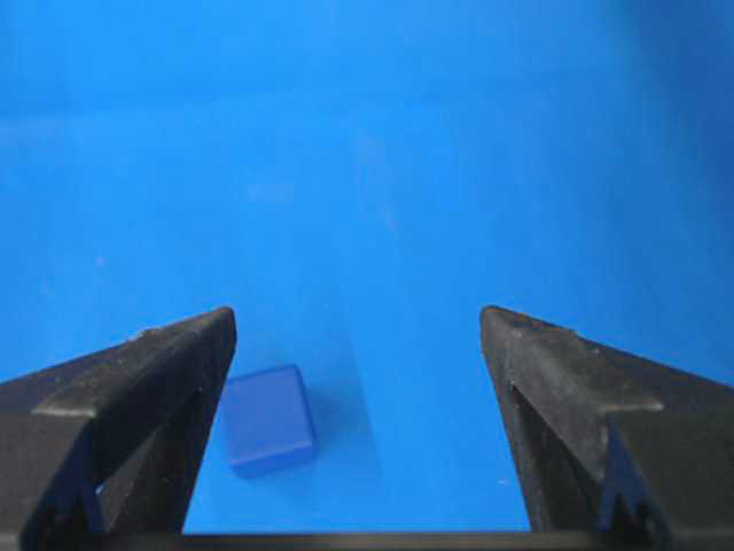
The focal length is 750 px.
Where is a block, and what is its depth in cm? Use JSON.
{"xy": [270, 420], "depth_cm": 33.3}
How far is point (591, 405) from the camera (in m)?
0.095
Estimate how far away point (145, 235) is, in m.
0.400
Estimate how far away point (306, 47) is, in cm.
45.0
